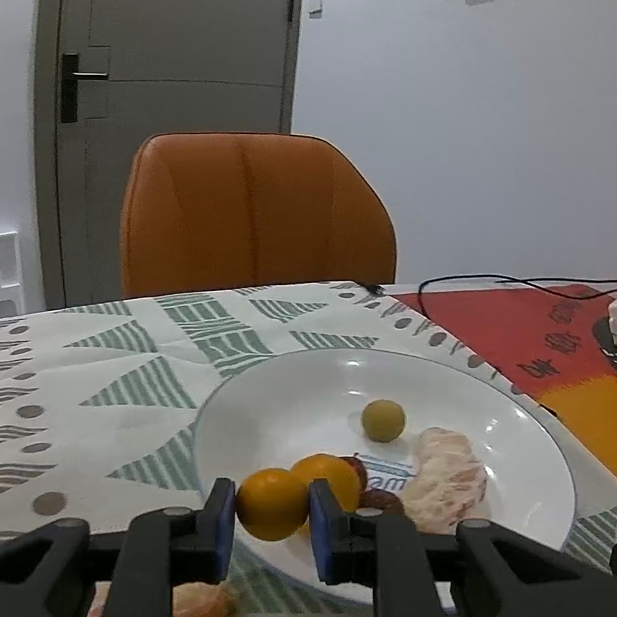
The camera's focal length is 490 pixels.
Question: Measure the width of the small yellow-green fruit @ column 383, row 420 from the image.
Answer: 0.03 meters

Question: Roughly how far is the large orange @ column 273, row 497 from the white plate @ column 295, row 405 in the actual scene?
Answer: 0.17 meters

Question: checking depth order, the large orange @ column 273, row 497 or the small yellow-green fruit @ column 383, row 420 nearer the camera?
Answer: The large orange

